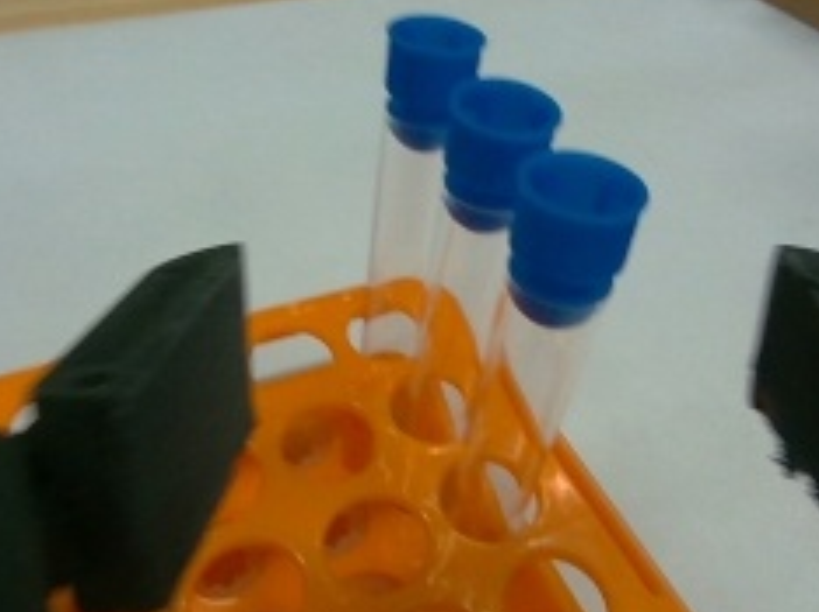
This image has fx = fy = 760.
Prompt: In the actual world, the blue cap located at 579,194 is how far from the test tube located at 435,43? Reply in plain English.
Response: Roughly 1.7 in in a straight line.

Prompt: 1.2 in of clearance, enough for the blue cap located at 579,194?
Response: yes

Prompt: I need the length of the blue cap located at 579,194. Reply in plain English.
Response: That's around 0.9 in.

